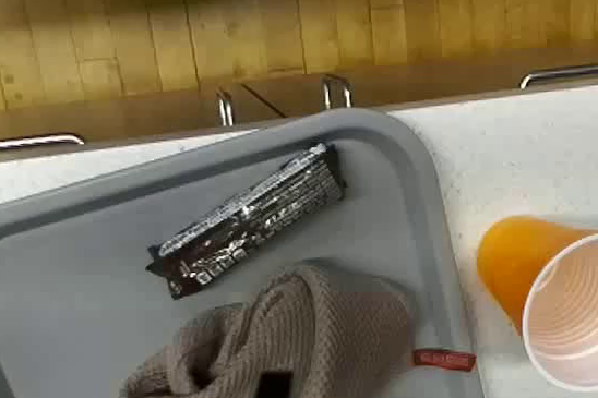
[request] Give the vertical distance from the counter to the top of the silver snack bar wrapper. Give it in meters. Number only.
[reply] 0.029
